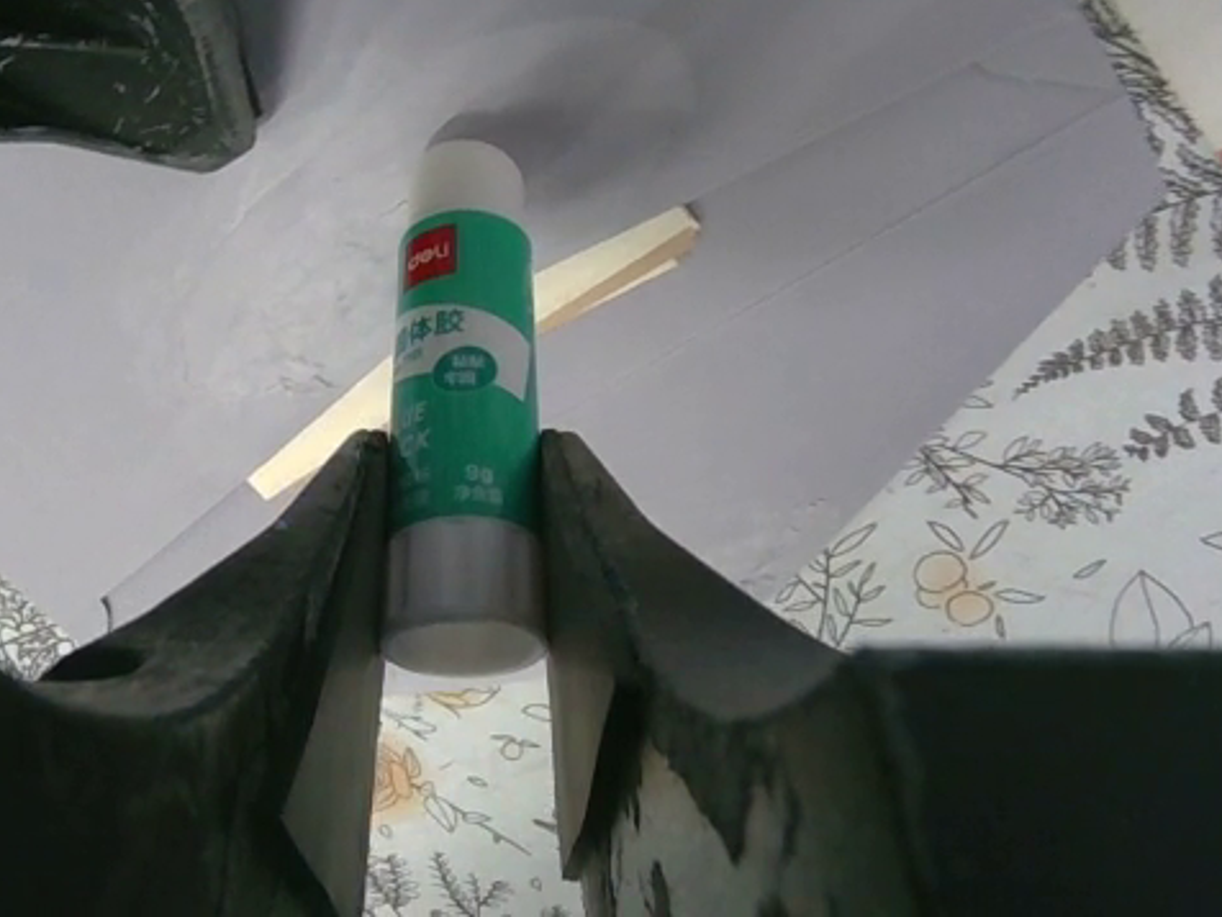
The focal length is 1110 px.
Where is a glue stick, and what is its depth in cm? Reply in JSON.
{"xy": [463, 563], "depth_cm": 12.4}
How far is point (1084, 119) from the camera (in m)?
0.159
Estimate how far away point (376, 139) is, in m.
0.176
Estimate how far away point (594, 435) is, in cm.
19.7
